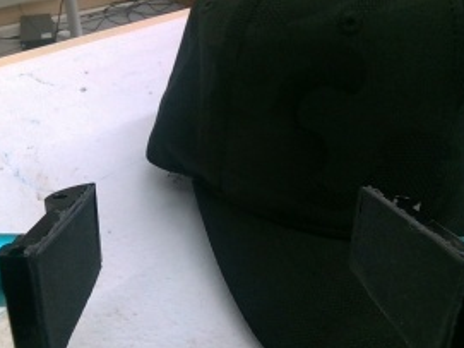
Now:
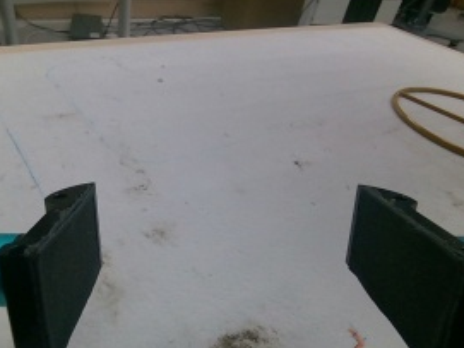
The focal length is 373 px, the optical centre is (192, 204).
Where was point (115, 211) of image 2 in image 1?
hidden
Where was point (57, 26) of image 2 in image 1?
[7, 33]
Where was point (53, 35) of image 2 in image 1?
[4, 43]
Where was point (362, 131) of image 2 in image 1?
hidden
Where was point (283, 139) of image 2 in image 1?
hidden
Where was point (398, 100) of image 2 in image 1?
hidden
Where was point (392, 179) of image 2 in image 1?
hidden
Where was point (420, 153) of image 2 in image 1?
hidden
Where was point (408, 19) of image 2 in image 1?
out of view
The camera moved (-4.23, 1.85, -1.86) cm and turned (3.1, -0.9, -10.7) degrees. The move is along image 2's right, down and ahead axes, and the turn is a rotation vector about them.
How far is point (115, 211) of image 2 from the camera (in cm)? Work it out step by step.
Same point in image 1: hidden, so can't triangulate
Depth by eye ~ 21.1 cm
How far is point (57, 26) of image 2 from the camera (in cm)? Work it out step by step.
Same point in image 1: (7, 33)
Lens distortion: small
With the camera's turn undone = (7, 33) rotated by (-3.1, 0.9, 10.7) degrees = (51, 28)
Disparity in x = 51 - 57 = -6 px, too small to triangulate
Depth by eye ~ 225.8 cm
